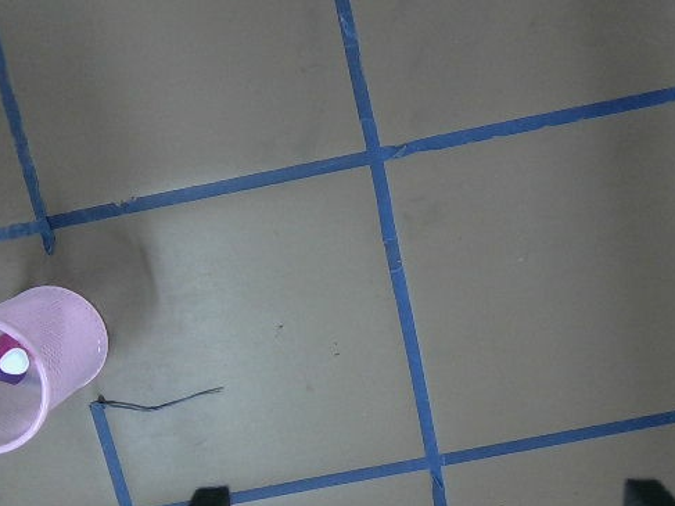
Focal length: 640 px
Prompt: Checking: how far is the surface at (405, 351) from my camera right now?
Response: 19.0 inches.

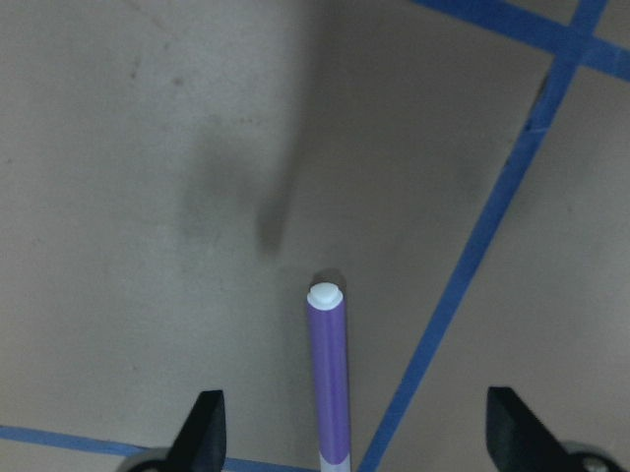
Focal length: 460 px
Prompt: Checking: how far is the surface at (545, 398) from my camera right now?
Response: 9.5 inches.

